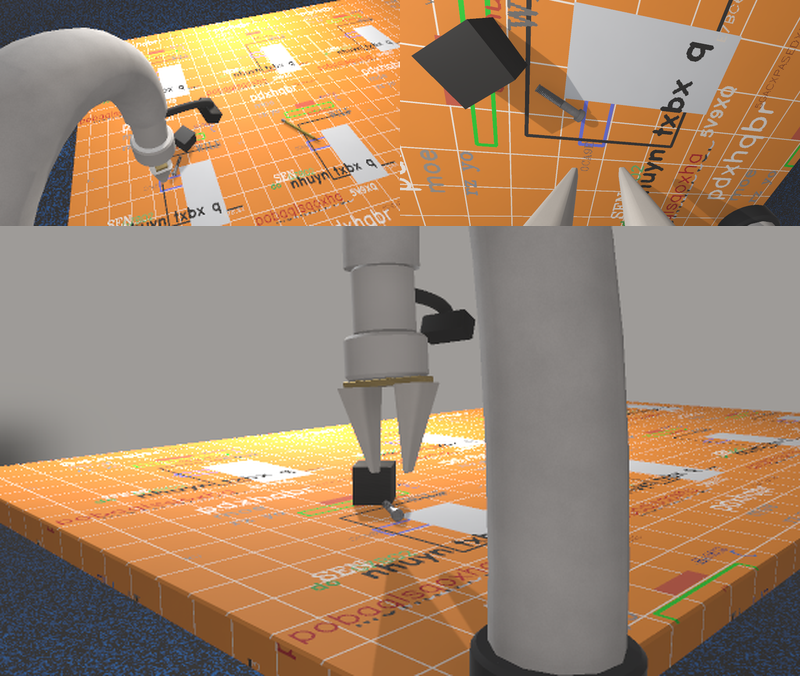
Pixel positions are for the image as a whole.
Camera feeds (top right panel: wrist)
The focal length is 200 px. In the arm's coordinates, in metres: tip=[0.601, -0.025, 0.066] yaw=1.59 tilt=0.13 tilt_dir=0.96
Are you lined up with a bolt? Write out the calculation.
Bolt: pixel (561, 103)
Going straight down, the gripper lands at: (592, 134)
Offset right in the image ≈ -0.027 m
Offset up in the image ≈ 0.042 m
Image right, in the arm's axes = (cos(yaw), sin(yaw)) = (cos(1.59), sin(1.59)) = (-0.019, 1.000)
Image up, in the arm's axes = (-sin(yaw), cos(yaw)) = (-1.000, -0.019)
Move = offset right × image right + offset up × image up = -0.027 × (-0.019, 1.000) + 0.042 × (-1.000, -0.019) = (-0.041, -0.028) m
New position = tip + move = (0.601, -0.025) + (-0.041, -0.028) = (0.560, -0.053) m
Length of the move = √((-0.041)² + (-0.028)²) = 0.050 m
Lined up (within 0.02 m)? 0.050 ≥ 0.02, so no
